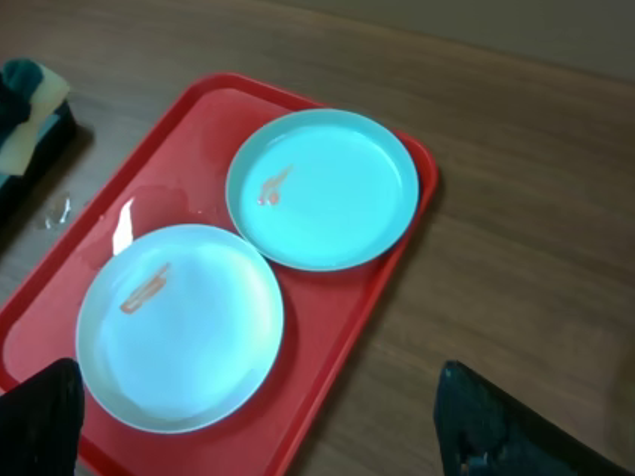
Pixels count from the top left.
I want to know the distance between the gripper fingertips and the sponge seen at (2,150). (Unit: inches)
13.8 inches
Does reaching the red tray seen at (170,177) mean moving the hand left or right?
left
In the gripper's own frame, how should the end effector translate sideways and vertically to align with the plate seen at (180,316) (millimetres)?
72 millimetres left; 206 millimetres down
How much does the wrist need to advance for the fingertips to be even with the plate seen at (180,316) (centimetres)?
28.9 centimetres
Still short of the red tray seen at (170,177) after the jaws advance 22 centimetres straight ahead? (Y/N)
Y
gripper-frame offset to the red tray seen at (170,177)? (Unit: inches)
3.9 inches left; 4.8 inches down; 16.5 inches forward
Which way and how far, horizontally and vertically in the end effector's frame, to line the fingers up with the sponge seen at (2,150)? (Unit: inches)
7.8 inches left; 1.8 inches down
